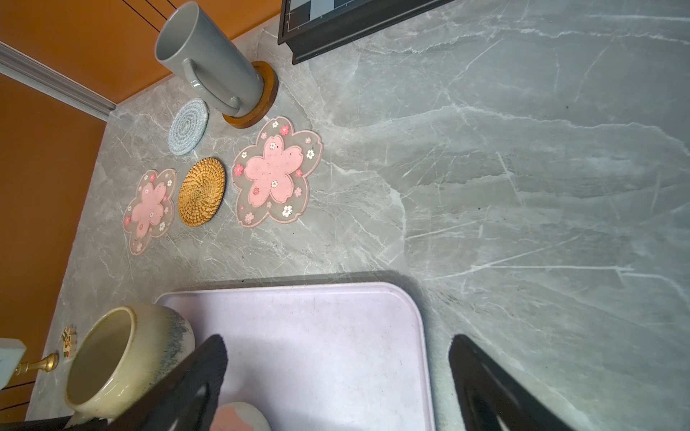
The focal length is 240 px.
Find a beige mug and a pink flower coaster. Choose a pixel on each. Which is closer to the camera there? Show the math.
Beige mug: pixel (140, 340), depth ≈ 23.7 cm
Pink flower coaster: pixel (274, 165), depth ≈ 33.6 cm
Compare the depths: 23.7 < 33.6
Closer to the camera: beige mug
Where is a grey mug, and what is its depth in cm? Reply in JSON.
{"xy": [195, 50], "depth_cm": 28.2}
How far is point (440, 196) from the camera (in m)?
0.235
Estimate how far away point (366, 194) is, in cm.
26.9
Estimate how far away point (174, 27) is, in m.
0.311
